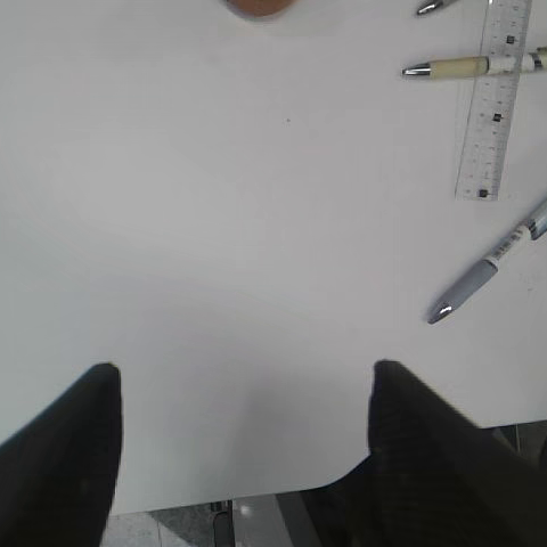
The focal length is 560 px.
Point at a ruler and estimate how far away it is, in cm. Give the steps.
Pixel: (495, 119)
Edge pixels: (472, 95), (514, 103)
Span in pixels = sqrt((514 - 472)^2 + (103 - 95)^2) = 43 px
Actual span ≈ 2.8 cm
Depth = focal length * actual span / span in pixels = 560 * 2.8 / 43 = 36.5 cm
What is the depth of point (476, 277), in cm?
36.6
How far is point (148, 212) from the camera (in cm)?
36.1
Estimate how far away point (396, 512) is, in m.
0.105
